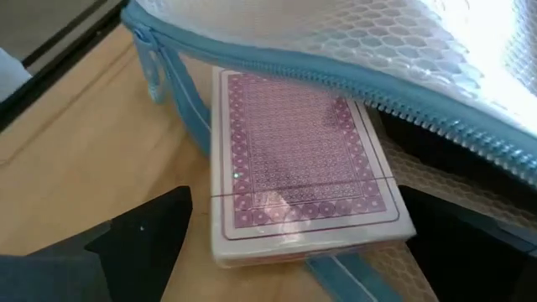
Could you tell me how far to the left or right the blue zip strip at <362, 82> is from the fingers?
Approximately 0.018 metres right.

